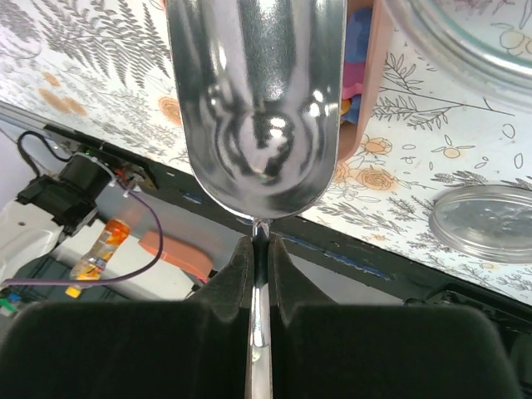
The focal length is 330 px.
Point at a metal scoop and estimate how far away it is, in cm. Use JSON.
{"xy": [258, 62], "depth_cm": 10.9}
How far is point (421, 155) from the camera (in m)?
0.22
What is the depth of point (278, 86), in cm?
11.3
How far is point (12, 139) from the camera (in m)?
0.66
